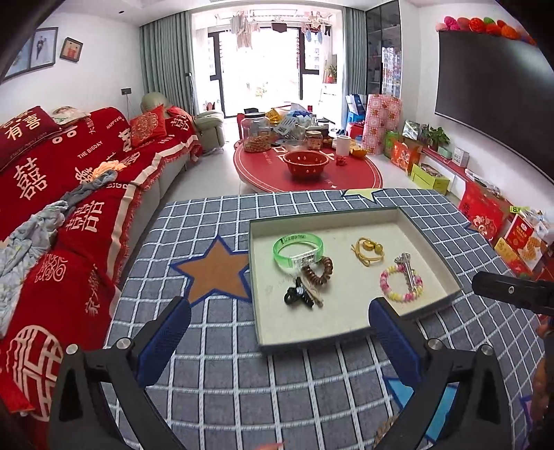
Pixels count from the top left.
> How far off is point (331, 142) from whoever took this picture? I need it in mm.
1112 mm, roughly.
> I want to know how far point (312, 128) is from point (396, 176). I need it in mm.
roughly 1197 mm
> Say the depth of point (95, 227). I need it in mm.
About 637 mm from the camera.
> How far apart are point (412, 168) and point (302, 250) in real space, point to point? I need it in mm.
I'd say 2010 mm.
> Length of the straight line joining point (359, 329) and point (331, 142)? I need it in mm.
Looks like 1136 mm.
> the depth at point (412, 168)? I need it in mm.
Roughly 1725 mm.
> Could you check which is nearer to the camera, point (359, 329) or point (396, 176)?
point (359, 329)
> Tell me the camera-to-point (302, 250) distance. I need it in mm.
I'd estimate 333 mm.
